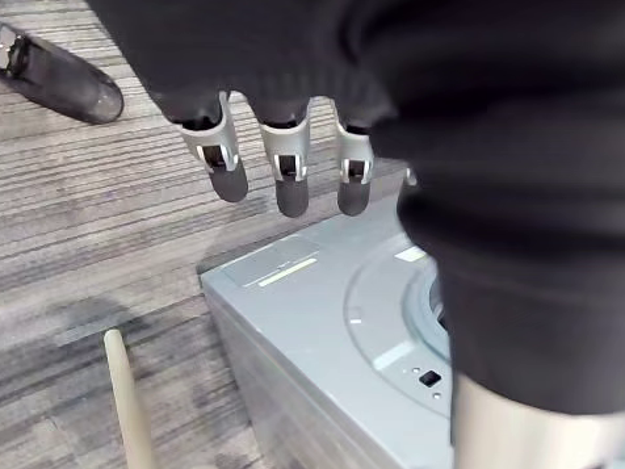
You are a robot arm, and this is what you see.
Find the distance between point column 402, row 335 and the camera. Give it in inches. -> 13.9 in.
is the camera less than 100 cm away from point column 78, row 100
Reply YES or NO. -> YES.
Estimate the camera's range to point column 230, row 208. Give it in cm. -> 63.6 cm.
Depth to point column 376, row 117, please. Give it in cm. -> 7.5 cm.
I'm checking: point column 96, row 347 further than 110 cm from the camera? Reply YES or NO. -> NO.
